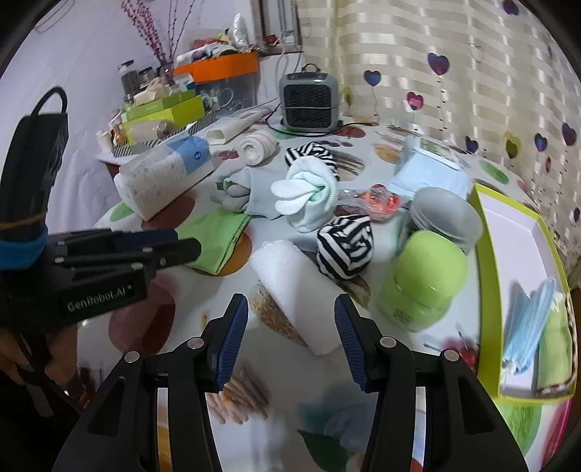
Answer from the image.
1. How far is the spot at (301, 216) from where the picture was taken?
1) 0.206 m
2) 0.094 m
1) 0.206 m
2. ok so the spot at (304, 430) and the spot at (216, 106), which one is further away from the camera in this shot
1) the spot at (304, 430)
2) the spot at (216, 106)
2) the spot at (216, 106)
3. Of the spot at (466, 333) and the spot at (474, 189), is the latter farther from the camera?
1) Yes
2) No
1) Yes
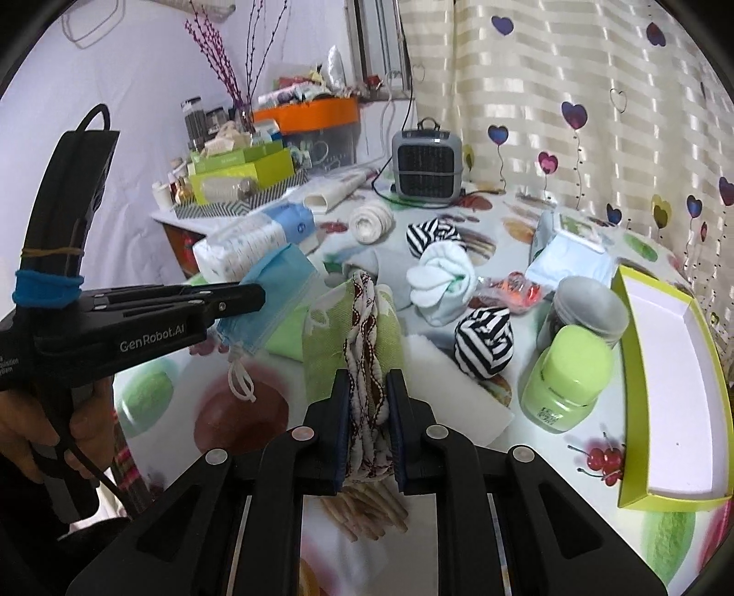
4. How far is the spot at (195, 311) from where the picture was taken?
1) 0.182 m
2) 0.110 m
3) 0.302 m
2) 0.110 m
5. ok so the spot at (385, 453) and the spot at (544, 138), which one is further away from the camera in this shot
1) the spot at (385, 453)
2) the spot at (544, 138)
2) the spot at (544, 138)
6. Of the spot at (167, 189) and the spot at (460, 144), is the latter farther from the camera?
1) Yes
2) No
2) No
